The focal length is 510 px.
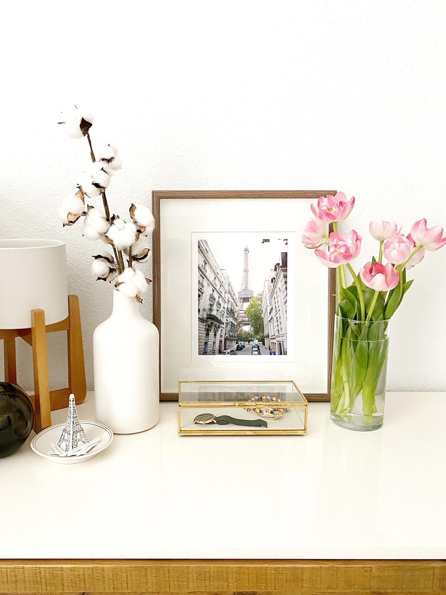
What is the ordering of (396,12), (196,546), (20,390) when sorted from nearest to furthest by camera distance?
(196,546)
(20,390)
(396,12)

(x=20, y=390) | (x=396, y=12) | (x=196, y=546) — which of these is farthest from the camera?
(x=396, y=12)

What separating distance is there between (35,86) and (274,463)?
0.82 metres

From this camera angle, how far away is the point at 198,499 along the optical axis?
69 centimetres

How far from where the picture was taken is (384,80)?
99 centimetres

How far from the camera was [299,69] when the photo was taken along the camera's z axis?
0.99 metres

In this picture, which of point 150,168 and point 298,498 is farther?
point 150,168

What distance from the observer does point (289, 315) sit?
103 cm

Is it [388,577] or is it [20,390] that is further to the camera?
[20,390]

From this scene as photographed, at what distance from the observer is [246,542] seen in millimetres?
604

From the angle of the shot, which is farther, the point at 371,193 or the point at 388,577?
the point at 371,193

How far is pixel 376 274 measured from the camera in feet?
2.69

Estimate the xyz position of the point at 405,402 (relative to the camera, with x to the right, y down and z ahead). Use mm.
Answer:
(372, 214, 1043)

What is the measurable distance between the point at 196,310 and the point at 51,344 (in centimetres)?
32

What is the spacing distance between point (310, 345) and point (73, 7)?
79 centimetres

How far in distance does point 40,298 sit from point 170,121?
1.39ft

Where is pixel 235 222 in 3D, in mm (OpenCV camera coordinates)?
(24, -148, 1018)

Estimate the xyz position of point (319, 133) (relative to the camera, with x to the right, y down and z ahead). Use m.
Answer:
(0.19, -0.32, 1.01)

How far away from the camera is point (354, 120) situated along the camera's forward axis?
1007mm

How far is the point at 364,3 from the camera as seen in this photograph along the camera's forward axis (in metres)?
0.97

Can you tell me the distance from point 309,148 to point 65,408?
70cm

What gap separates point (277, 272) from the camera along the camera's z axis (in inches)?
40.6

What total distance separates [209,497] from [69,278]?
22.2 inches
